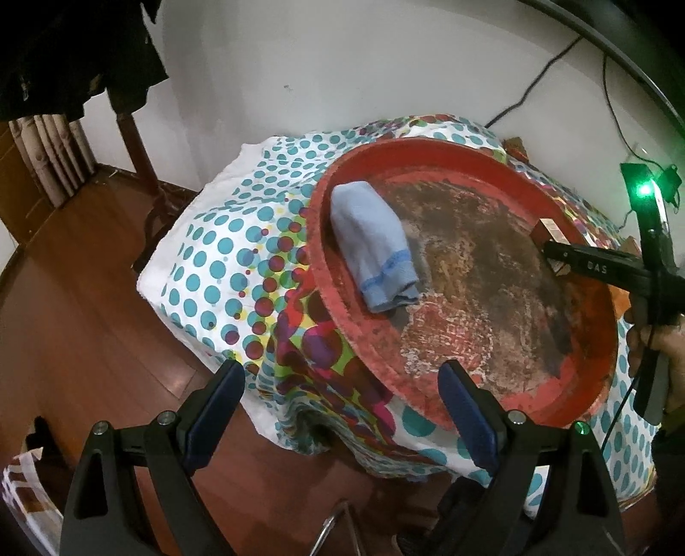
**Question:** How much larger is the depth of the spot at (300,195) than that of the spot at (327,271), in mm? No need to be exact. Don't use digits.
**Answer:** two hundred twenty-two millimetres

**Question:** Give me the direct distance from the spot at (282,255) to the spot at (227,197). [mm] No need to be exact. Don't use digits.
**Answer:** two hundred fourteen millimetres

**Question:** Give me the direct distance from the spot at (300,195) to the spot at (414,99). [mm] No need to be exact. Don't use digits.
**Answer:** three hundred eight millimetres

